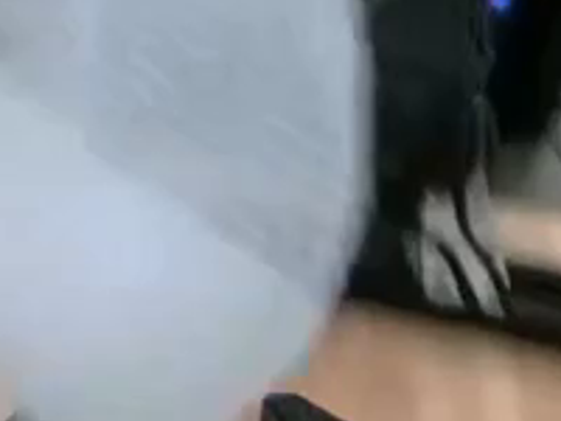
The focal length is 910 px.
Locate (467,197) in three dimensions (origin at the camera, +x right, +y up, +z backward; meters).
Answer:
(0.102, 0.006, -0.555)

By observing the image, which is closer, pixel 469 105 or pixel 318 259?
pixel 318 259

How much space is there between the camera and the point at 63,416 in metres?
0.089

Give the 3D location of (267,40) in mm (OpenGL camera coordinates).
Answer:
(-2, 17, -97)

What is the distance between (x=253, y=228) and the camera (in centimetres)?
9.6

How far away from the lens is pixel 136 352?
92mm

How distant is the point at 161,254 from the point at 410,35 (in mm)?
417

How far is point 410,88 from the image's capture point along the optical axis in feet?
1.626

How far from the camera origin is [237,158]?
0.314ft

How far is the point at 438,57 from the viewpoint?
1.611 feet

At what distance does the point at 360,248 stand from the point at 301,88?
45.9 cm

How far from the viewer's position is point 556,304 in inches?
22.94

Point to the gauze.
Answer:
(85,158)

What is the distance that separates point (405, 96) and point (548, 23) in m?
2.266

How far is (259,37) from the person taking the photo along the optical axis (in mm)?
97

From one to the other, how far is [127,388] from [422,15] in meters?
0.427
